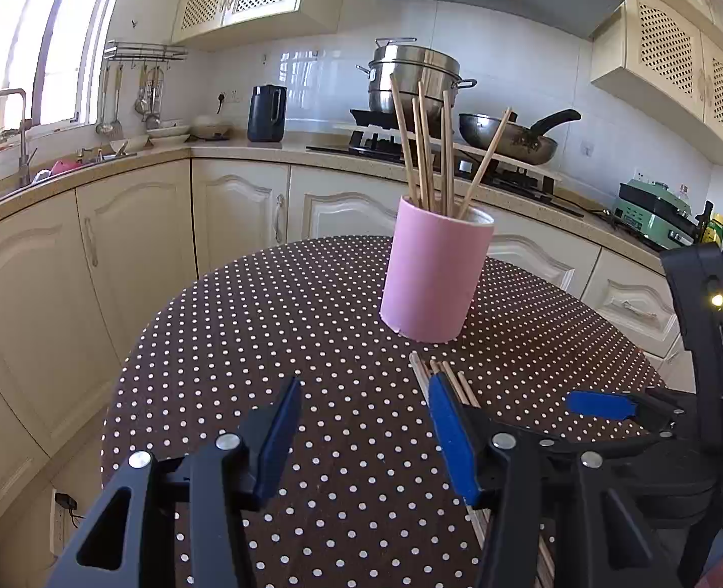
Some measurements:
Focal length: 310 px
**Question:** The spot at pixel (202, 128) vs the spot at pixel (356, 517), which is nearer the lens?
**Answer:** The spot at pixel (356, 517)

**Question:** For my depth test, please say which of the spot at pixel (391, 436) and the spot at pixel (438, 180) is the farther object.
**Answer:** The spot at pixel (438, 180)

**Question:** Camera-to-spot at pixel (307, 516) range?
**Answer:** Around 124 mm

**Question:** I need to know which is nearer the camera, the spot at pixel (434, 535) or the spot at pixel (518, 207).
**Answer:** The spot at pixel (434, 535)

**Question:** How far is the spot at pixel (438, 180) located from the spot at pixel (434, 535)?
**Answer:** Around 661 mm

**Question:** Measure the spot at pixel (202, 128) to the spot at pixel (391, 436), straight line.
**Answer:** Around 1539 mm

